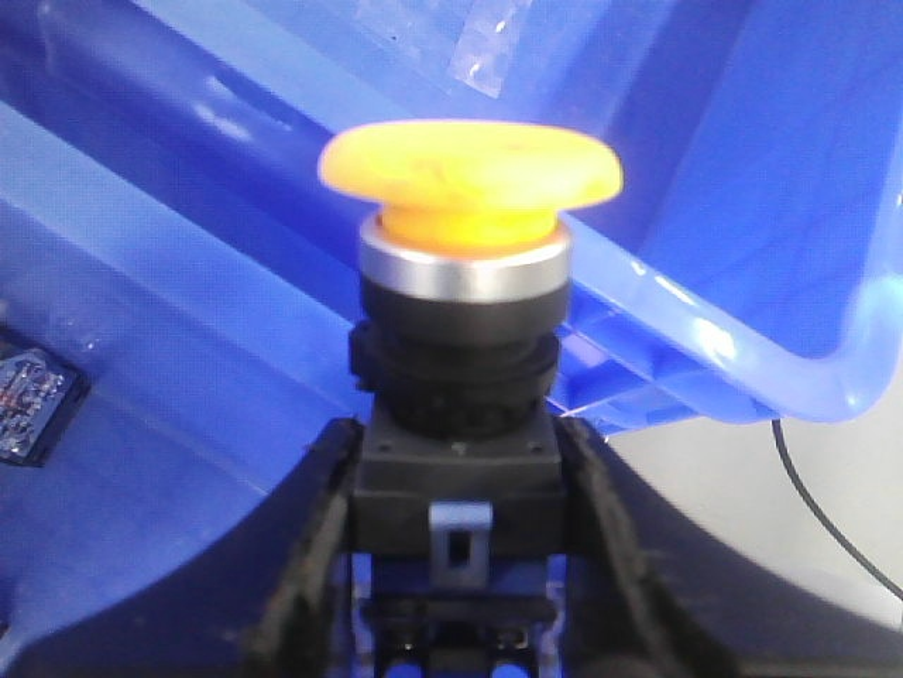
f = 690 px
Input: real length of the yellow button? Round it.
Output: ~4cm
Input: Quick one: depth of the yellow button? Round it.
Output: ~9cm
